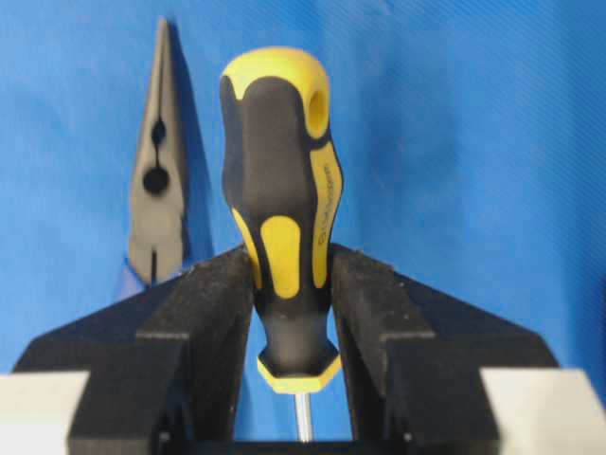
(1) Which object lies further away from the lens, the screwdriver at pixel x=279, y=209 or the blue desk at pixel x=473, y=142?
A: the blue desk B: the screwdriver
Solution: A
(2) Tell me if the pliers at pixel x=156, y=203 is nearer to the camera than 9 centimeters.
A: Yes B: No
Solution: B
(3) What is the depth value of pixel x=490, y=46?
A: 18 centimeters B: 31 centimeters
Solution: A
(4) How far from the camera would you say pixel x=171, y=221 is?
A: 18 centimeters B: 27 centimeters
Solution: A
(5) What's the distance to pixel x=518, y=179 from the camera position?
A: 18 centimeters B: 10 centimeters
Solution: A
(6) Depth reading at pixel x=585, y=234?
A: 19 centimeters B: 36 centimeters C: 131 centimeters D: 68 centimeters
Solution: A
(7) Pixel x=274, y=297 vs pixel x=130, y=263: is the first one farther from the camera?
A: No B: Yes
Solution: A
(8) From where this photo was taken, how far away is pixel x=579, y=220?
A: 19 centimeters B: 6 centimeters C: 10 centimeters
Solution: A
